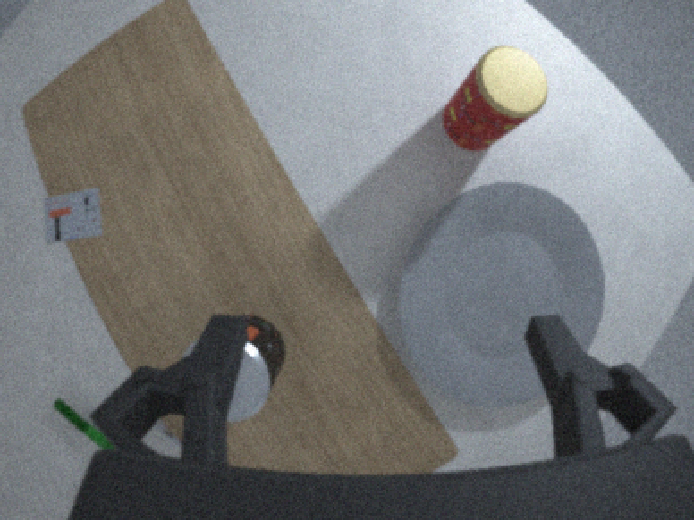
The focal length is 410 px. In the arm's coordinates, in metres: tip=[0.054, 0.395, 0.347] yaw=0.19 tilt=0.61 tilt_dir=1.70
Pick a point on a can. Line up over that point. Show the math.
Can: pixel (494, 99)
Where the gripper would land, going straight down: (352, 275)
Gap right in the image ≈ 0.105 m
Gap up in the image ≈ 0.144 m
Image right, in the arm's axes = (cos(yaw), sin(yaw)) = (cos(0.19), sin(0.19)) = (0.982, 0.189)
Image up, in the arm's axes = (-sin(yaw), cos(yaw)) = (-0.189, 0.982)
Move = gap right × image right + gap up × image up = 0.105 × (0.982, 0.189) + 0.144 × (-0.189, 0.982) = (0.076, 0.161) m
Goal = tip + move = (0.054, 0.395) + (0.076, 0.161) = (0.130, 0.556) m
Length of the move = √(0.076² + 0.161²) = 0.178 m
Lined up already (within 0.02 m)? 0.178 ≥ 0.02, so no
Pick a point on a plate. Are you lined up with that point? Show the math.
Plate: pixel (496, 290)
Where the gripper would land, going straight down: (352, 275)
Gap right in the image ≈ 0.150 m
Gap up in the image ≈ -0.015 m
Image right, in the arm's axes = (cos(yaw), sin(yaw)) = (cos(0.19), sin(0.19)) = (0.982, 0.189)
Image up, in the arm's axes = (-sin(yaw), cos(yaw)) = (-0.189, 0.982)
Move = gap right × image right + gap up × image up = 0.150 × (0.982, 0.189) + (-0.015) × (-0.189, 0.982) = (0.150, 0.014) m
Goal = tip + move = (0.054, 0.395) + (0.150, 0.014) = (0.204, 0.409) m
Length of the move = √(0.150² + 0.014²) = 0.151 m
Lined up (within 0.02 m)? 0.151 ≥ 0.02, so no
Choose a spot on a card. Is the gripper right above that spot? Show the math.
Card: pixel (72, 215)
Where the gripper would land, going straight down: (352, 275)
Gap right in the image ≈ -0.324 m
Gap up in the image ≈ 0.056 m
Image right, in the arm's axes = (cos(yaw), sin(yaw)) = (cos(0.19), sin(0.19)) = (0.982, 0.189)
Image up, in the arm's axes = (-sin(yaw), cos(yaw)) = (-0.189, 0.982)
Move = gap right × image right + gap up × image up = -0.324 × (0.982, 0.189) + 0.056 × (-0.189, 0.982) = (-0.329, -0.006) m
Goal = tip + move = (0.054, 0.395) + (-0.329, -0.006) = (-0.275, 0.389) m
Length of the move = √((-0.329)² + (-0.006)²) = 0.329 m
Lined up (within 0.02 m)? 0.329 ≥ 0.02, so no
